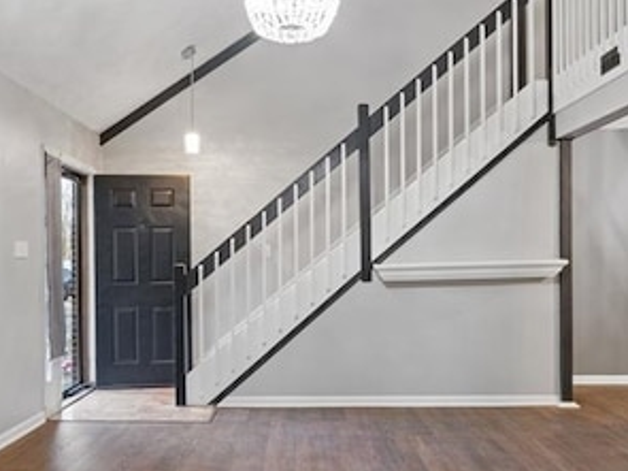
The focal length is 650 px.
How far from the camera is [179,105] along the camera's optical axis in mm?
6739

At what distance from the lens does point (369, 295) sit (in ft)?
18.6

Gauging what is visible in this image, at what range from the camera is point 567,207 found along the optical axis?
579 centimetres

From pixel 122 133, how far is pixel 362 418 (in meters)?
3.79

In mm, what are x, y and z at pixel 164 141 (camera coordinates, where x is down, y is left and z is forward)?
(-955, 1558, 6725)

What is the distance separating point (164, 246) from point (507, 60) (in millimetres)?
3718

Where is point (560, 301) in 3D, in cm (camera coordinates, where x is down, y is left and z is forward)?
(58, -210, 576)

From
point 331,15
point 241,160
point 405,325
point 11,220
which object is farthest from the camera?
point 241,160

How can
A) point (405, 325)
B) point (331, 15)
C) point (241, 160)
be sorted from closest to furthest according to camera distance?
point (331, 15), point (405, 325), point (241, 160)

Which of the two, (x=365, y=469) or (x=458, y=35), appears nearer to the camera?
(x=365, y=469)

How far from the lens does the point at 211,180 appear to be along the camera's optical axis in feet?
22.2

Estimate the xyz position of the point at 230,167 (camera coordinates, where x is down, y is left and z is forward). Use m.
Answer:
(-0.69, 0.88, 6.77)

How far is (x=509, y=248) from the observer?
5721 mm

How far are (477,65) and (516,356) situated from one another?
8.95ft

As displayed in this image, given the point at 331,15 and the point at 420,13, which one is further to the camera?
the point at 420,13

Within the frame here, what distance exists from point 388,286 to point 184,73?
294 cm

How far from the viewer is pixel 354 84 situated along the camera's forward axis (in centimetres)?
688

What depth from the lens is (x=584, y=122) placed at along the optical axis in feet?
16.9

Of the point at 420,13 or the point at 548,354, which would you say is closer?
the point at 548,354

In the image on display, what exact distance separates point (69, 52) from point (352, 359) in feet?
11.0

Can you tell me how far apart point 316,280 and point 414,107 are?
2057mm

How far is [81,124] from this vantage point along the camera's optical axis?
6.14 m

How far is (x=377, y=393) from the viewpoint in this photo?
5.68 meters
